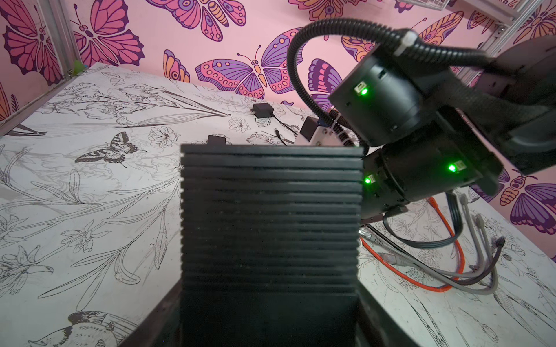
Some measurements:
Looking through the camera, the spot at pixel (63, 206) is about 0.244 m away.
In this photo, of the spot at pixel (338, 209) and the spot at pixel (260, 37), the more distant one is the spot at pixel (260, 37).
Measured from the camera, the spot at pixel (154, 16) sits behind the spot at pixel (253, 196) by 0.408 m.
